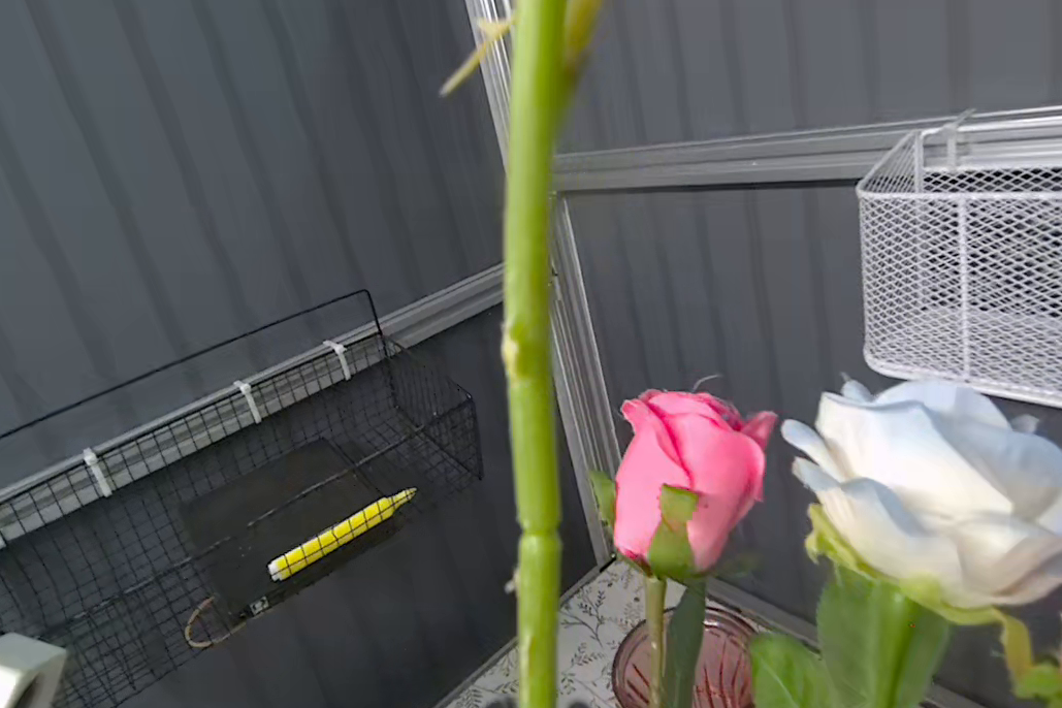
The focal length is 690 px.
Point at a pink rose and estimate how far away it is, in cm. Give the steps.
Position in the image: (697, 447)
Edge pixels: (619, 470), (761, 489)
Size in the image = √((761 - 619)² + (489 - 470)²) = 143 px
Physical size ≈ 4.7 cm
Depth = focal length · physical size / size in the image = 690 · 4.7 / 143 = 22.7 cm
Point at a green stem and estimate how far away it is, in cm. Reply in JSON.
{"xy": [897, 636], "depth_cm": 18.2}
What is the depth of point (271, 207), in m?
0.63
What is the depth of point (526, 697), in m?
0.08
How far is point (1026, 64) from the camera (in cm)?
42.0
